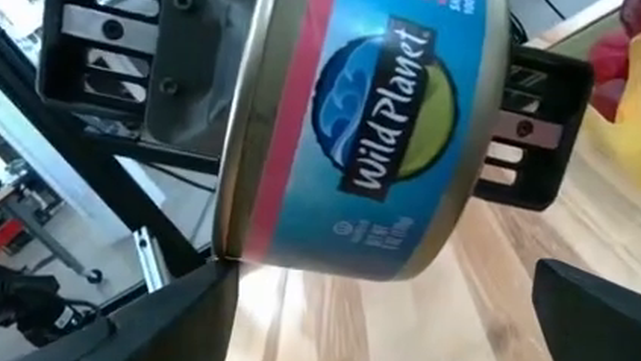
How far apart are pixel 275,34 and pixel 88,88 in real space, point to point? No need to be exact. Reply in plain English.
About 0.11 m apart.
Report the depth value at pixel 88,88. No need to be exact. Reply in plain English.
Somewhere near 0.17 m.
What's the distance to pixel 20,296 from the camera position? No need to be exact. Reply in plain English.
0.67 m from the camera.
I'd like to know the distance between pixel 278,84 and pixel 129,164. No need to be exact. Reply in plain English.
Best guess: 0.57 m.
